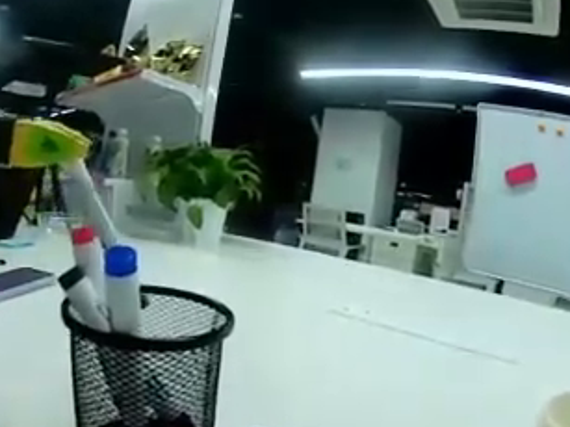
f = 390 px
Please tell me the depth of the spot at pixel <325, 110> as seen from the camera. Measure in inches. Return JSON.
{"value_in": 246.8}
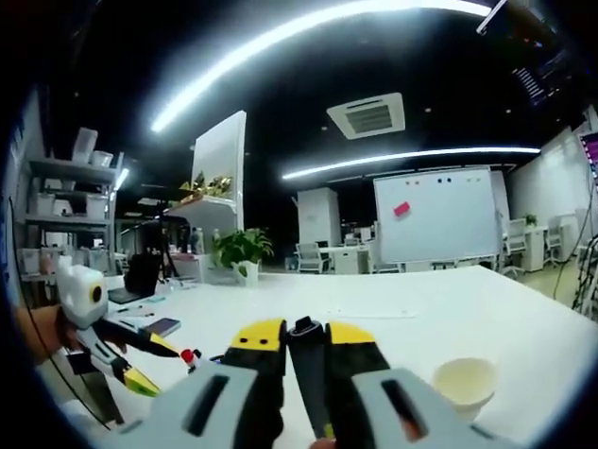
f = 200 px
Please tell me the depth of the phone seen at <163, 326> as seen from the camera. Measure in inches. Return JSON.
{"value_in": 15.8}
